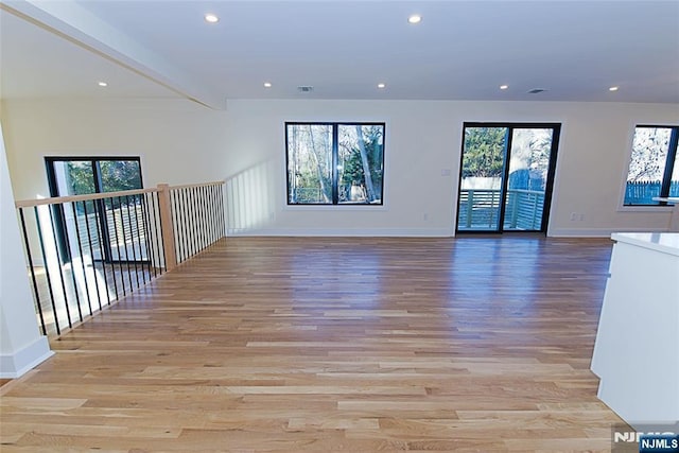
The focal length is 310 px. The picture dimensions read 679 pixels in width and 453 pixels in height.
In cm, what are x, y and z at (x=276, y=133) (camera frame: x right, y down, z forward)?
(-112, -166, 545)

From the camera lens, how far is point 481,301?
2908 millimetres

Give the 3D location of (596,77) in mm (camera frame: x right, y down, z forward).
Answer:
(3369, -1945, 4020)

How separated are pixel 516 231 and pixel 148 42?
6.38 meters

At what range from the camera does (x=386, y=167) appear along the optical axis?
5590 millimetres

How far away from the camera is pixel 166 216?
3.81 m

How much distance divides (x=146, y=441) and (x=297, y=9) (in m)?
2.85

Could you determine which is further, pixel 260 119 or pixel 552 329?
pixel 260 119

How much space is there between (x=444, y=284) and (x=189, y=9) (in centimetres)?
337

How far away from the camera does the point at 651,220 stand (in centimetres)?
582

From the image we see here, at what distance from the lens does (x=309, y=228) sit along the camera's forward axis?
5.75 metres

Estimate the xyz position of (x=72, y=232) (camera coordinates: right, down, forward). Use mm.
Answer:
(-5270, 126, 6062)

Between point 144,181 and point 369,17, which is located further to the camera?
point 144,181

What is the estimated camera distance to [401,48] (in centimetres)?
309

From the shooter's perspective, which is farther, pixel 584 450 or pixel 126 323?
pixel 126 323

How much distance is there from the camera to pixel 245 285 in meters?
3.27

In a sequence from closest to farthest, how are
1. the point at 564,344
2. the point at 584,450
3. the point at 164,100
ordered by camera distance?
the point at 584,450
the point at 564,344
the point at 164,100

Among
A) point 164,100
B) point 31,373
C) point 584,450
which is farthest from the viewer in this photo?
point 164,100

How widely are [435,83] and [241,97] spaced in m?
3.14

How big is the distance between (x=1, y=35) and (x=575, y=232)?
329 inches

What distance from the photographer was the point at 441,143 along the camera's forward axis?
18.1 feet

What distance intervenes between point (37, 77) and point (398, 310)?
555cm

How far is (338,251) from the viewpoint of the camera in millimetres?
4609
